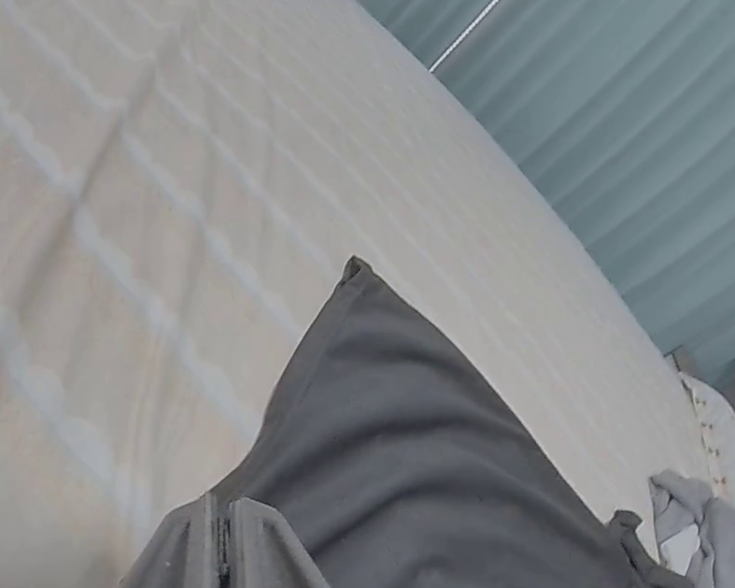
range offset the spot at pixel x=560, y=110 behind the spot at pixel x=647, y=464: 0.7 metres
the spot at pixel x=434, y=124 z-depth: 0.9 metres
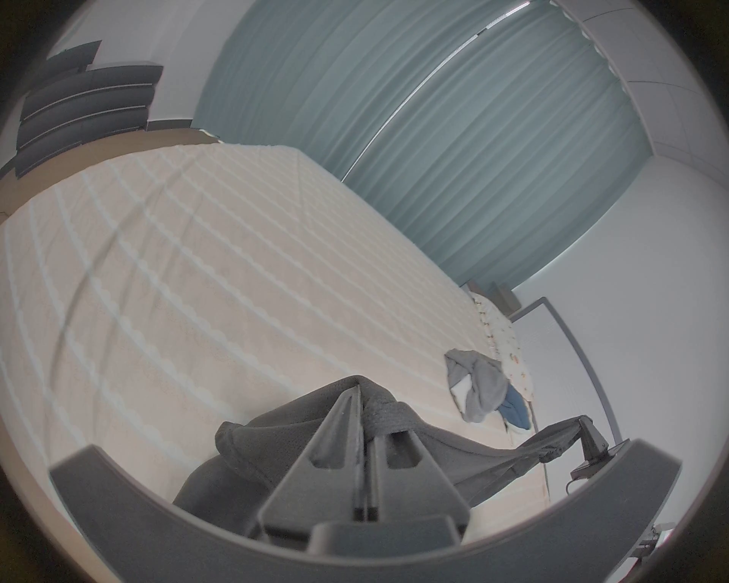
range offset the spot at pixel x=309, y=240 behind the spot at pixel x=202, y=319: 0.3 metres
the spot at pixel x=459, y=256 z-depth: 1.5 metres
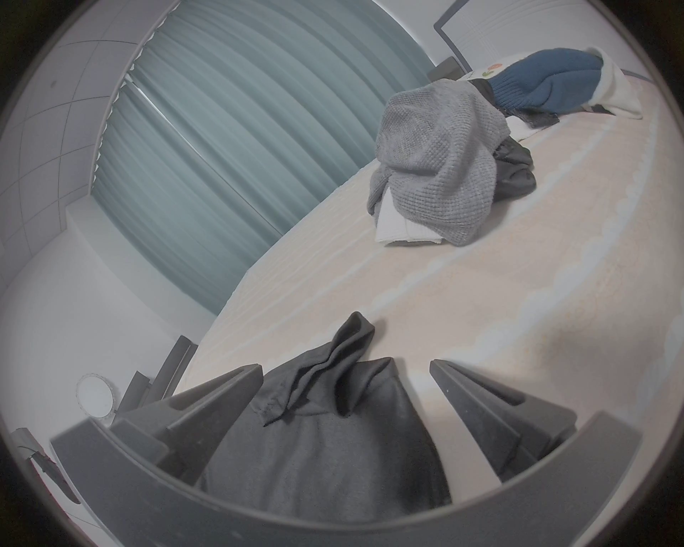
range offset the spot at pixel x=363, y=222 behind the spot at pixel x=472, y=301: 0.2 metres
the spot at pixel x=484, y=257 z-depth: 0.1 metres
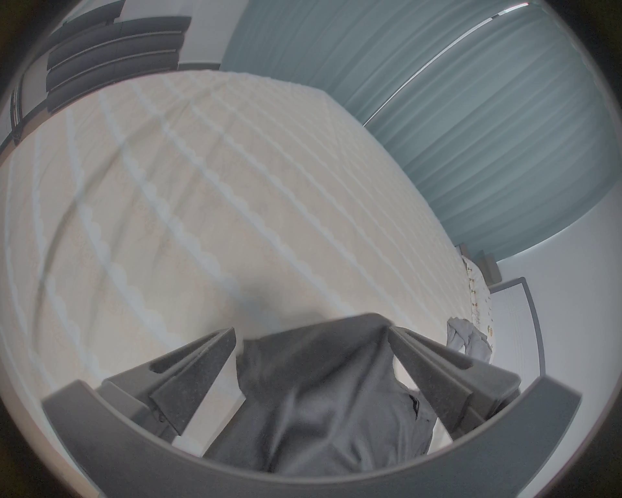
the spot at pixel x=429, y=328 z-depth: 0.3 metres
